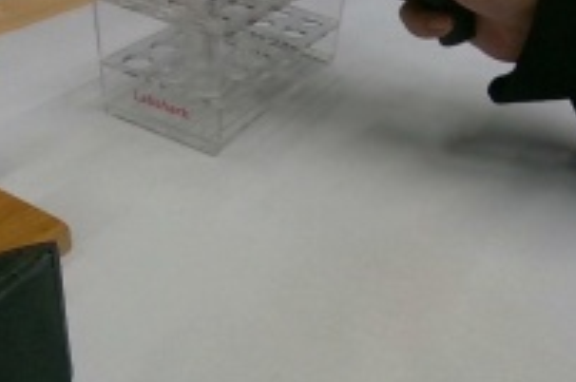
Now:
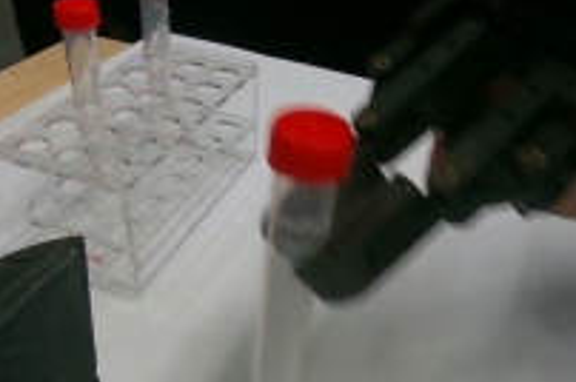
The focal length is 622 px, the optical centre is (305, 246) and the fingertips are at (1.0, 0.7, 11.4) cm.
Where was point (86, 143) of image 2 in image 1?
[186, 0]
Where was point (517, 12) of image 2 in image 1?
out of view
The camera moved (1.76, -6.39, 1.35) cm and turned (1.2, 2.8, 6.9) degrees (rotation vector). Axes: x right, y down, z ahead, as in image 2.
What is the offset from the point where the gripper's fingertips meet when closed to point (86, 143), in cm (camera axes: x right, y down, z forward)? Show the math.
Same point in image 1: (186, 0)
Lens distortion: small
Corrected for the turn = (186, 0) rotated by (-1.2, -2.8, -6.9) degrees = (127, 30)
Shift in y = 30 − 143 = -113 px
Pixels from centre = 30 − 246 = -216 px
Depth = (focal length × move down − pixels from centre × move ahead) ÷ shift = (622 × (-6.39) − (-216) × 1.35) ÷ (-113) = (-3974.58 − (-291.6)) ÷ (-113) = -3682.98 ÷ (-113) = 32.6 cm
Right of the camera = (x − centre x) × depth ÷ focal length = (86 − 305) × 32.6 ÷ 622 = -11.5 cm
Down from the camera = (y − centre y) × depth ÷ focal length = (143 − 246) × 32.6 ÷ 622 = -5.4 cm
From the fingertips = (right, down, depth) − fingertips = (-11.5, -5.4, 32.6) − (1.0, 0.7, 11.4) = (-12.5, -6.1, 21.2) cm
Would closing now pinch that exact spot? no
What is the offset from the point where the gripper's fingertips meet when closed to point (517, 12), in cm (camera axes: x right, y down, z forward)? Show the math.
Same point in image 1: out of view, so can't triangulate
Depth ≈ 18.2 cm
Right of the camera = (x − centre x) × depth ÷ focal length = (517 − 305) × 18.2 ÷ 622 = 6.2 cm
Down from the camera = (y − centre y) × depth ÷ focal length = (12 − 246) × 18.2 ÷ 622 = -6.8 cm
From the fingertips = (right, down, depth) − fingertips = (6.2, -6.8, 18.2) − (1.0, 0.7, 11.4) = (5.2, -7.5, 6.8) cm
Would closing now pinch that exact spot? no
